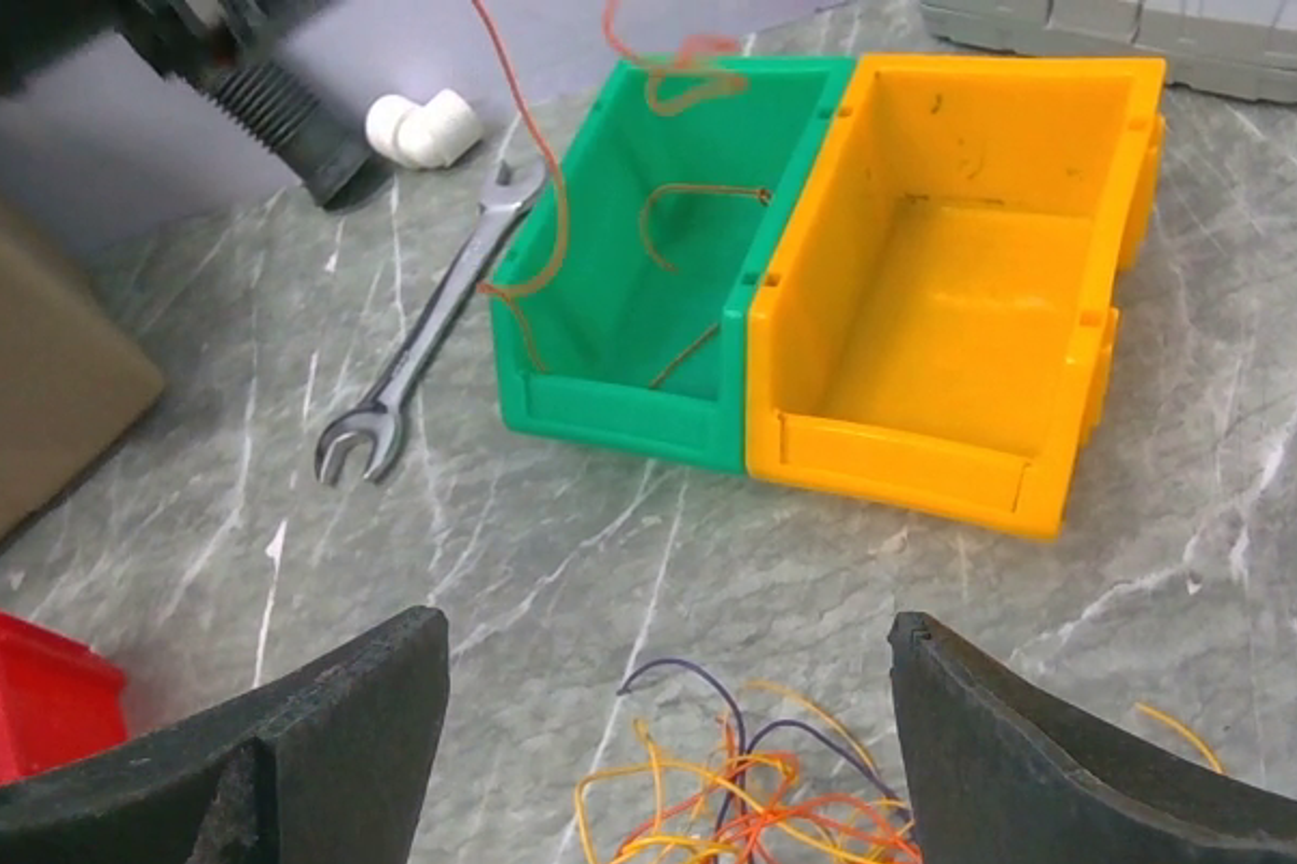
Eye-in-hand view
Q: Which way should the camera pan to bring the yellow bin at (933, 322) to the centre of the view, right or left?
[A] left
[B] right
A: B
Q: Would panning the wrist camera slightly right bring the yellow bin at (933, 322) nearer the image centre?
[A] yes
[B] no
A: A
